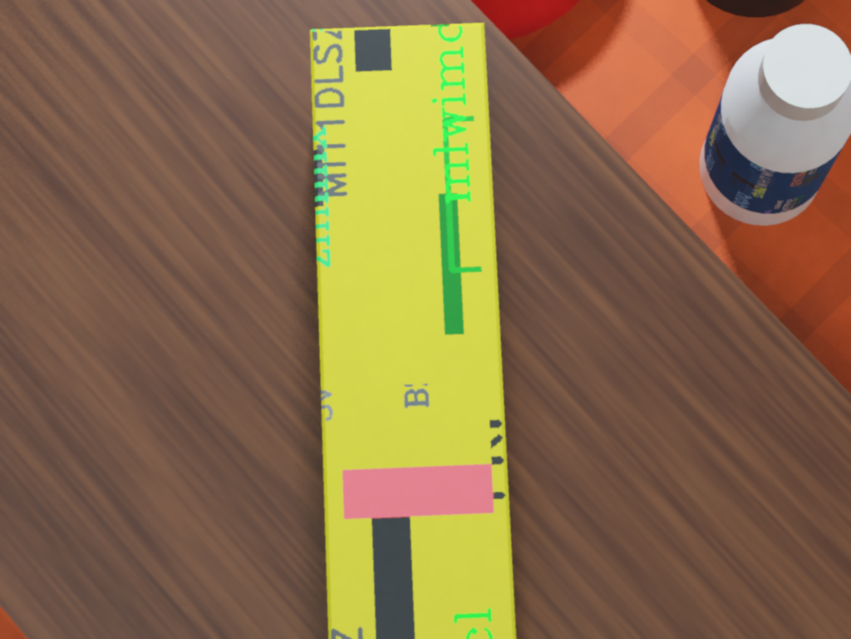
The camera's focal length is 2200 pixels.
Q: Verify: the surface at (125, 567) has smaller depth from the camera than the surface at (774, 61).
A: yes
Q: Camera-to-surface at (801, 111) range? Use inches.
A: 29.1 in
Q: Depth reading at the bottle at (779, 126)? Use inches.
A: 29.7 in
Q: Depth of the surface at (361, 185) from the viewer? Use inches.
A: 21.2 in
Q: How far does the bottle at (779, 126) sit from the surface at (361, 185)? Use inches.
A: 10.2 in
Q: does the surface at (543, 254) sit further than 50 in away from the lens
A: no
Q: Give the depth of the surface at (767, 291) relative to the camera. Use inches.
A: 32.7 in
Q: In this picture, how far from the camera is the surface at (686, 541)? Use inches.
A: 21.9 in
